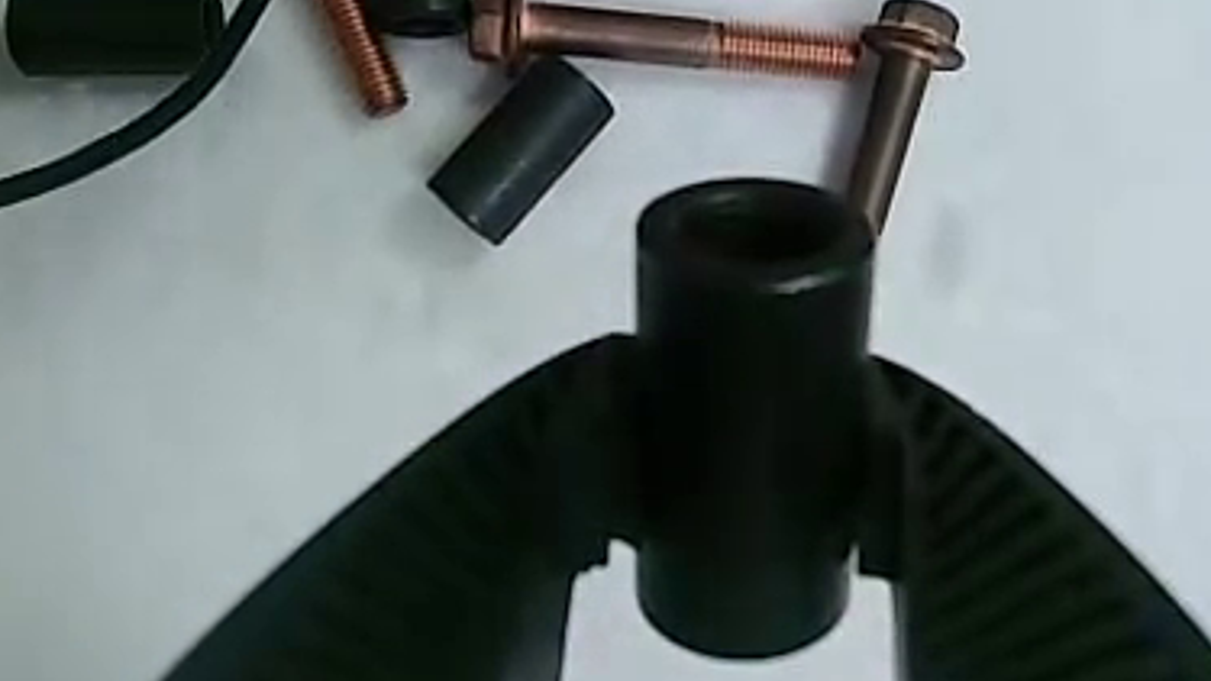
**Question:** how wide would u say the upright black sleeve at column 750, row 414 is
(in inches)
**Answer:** Around 0.8 in

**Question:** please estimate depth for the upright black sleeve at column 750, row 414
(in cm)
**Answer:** Around 11.8 cm

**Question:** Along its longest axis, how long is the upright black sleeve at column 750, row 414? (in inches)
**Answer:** Around 1.6 in

